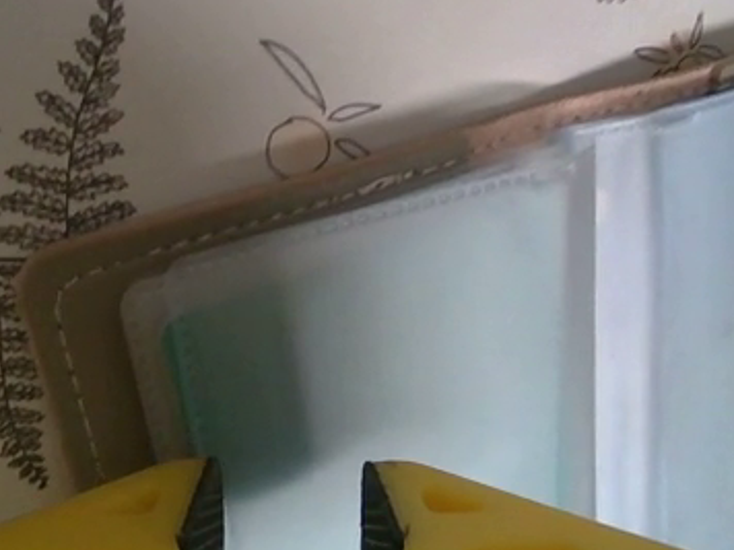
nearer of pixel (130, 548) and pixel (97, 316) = Pixel (130, 548).
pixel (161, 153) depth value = 8.8 centimeters.
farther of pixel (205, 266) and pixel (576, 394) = Pixel (576, 394).
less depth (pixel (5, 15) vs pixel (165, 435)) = Pixel (5, 15).
